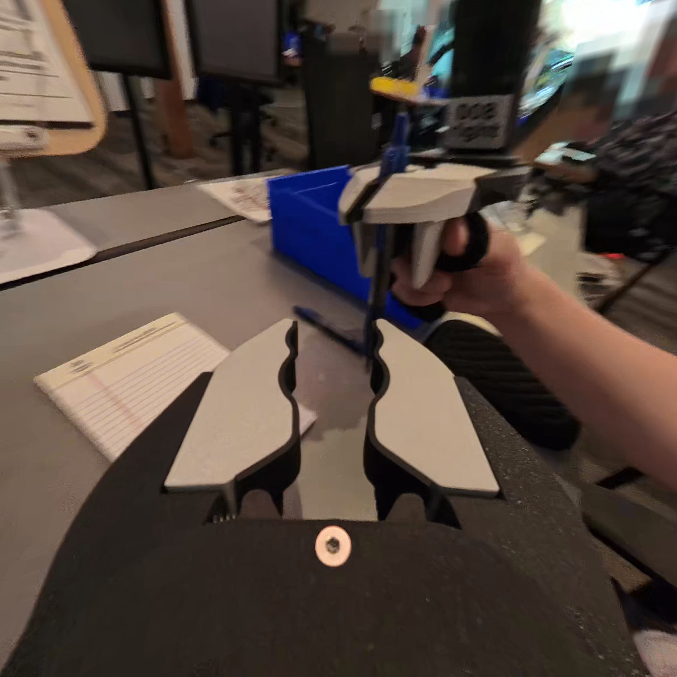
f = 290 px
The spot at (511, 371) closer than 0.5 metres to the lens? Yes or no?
Yes
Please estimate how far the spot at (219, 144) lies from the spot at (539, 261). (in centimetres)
It comes to 347.4 centimetres.
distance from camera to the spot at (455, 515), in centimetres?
5.8 centimetres from the camera.
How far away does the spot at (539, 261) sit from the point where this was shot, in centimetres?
Roughly 74.4 centimetres.
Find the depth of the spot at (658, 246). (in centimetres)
Maybe 157.0 centimetres.
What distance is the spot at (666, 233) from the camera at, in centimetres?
Approximately 150.2 centimetres.
